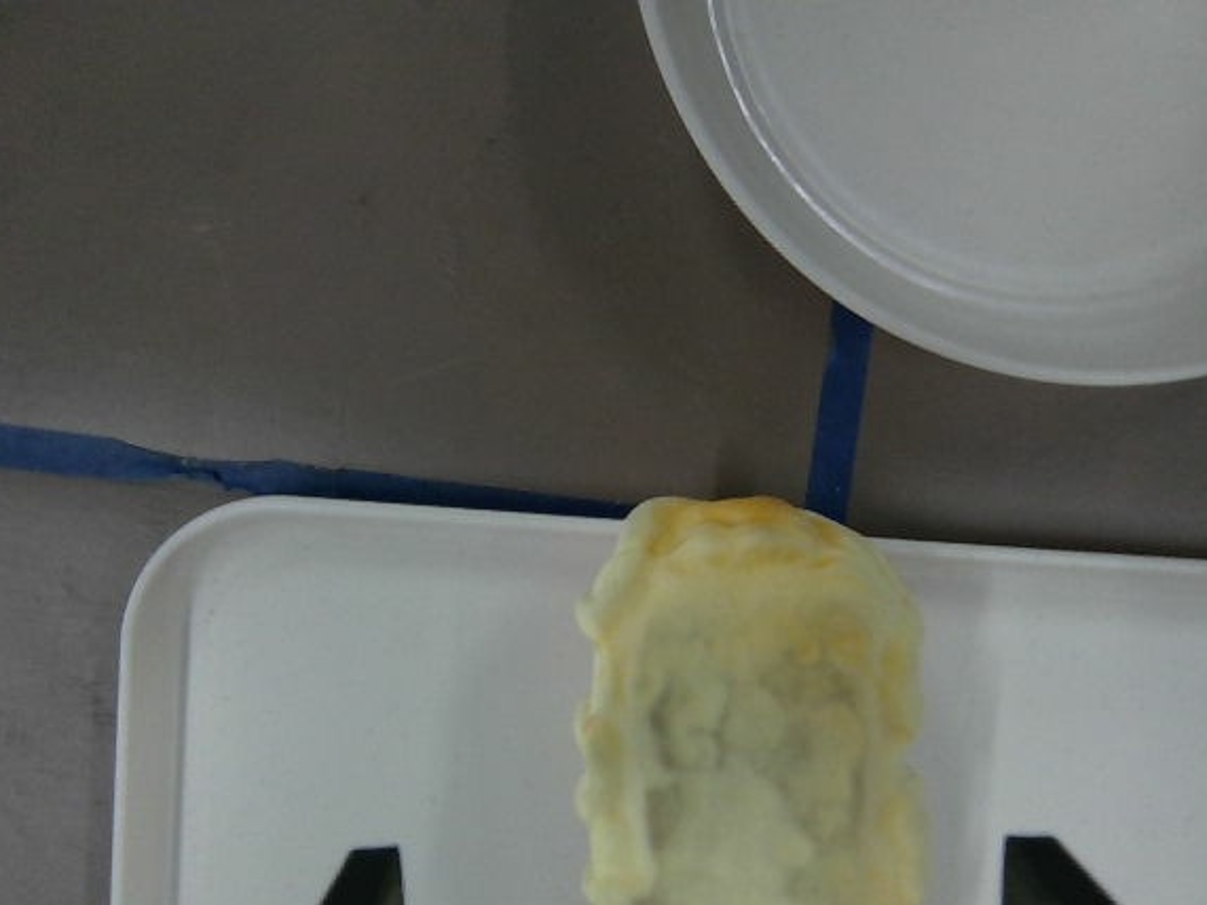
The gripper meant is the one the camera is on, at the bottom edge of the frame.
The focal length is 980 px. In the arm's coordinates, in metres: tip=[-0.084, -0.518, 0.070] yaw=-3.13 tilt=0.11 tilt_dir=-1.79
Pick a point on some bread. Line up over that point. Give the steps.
Bread: at (757, 722)
Going straight down, the gripper lands at: (683, 811)
Offset right in the image ≈ 0.014 m
Offset up in the image ≈ 0.017 m
Image right, in the arm's axes = (cos(yaw), sin(yaw)) = (cos(-3.13), sin(-3.13)) = (-1.000, -0.012)
Image up, in the arm's axes = (-sin(yaw), cos(yaw)) = (0.012, -1.000)
Move = offset right × image right + offset up × image up = 0.014 × (-1.000, -0.012) + 0.017 × (0.012, -1.000) = (-0.014, -0.017) m
Target = tip + move = (-0.084, -0.518) + (-0.014, -0.017) = (-0.098, -0.535) m
Length of the move = √((-0.014)² + (-0.017)²) = 0.022 m
Lined up before the move (within 0.02 m)? 0.022 ≥ 0.02, so no
